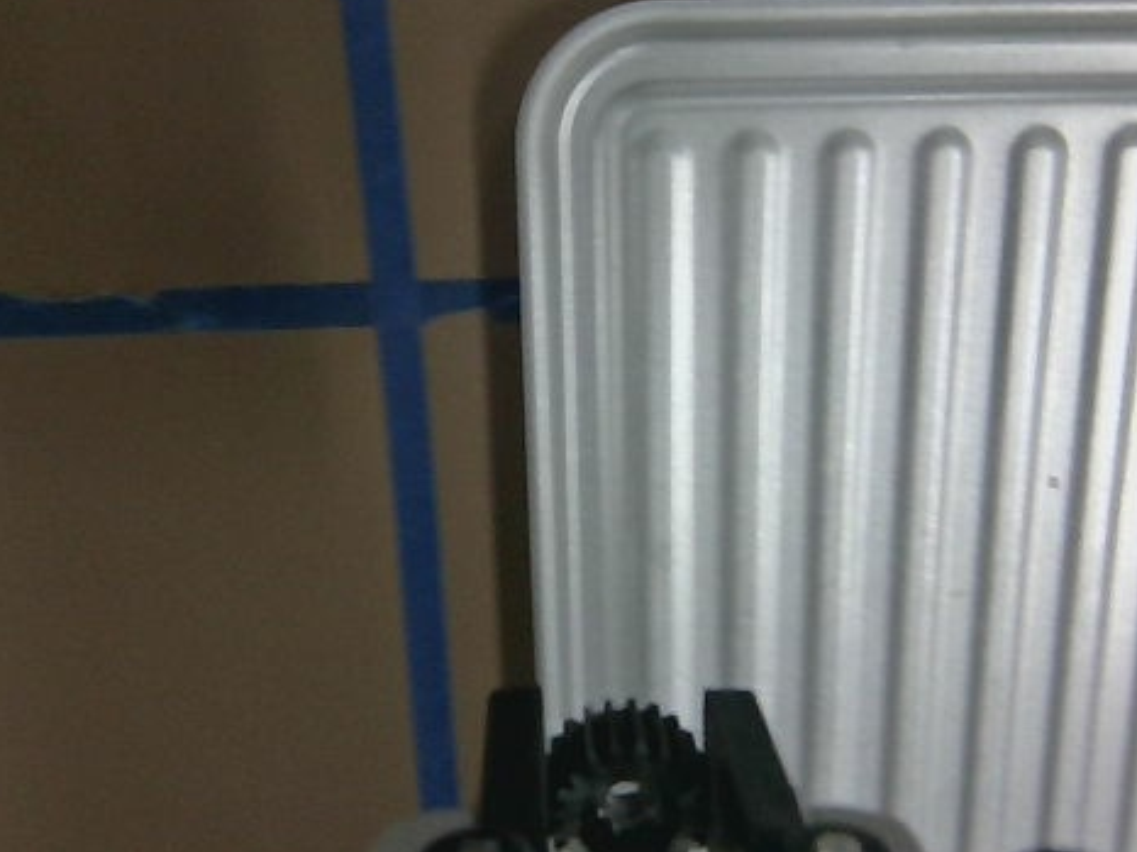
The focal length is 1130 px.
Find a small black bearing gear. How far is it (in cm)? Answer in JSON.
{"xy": [628, 770], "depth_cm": 14.5}
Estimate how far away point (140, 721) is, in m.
0.287
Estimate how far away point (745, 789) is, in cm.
12.9
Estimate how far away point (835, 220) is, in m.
0.252
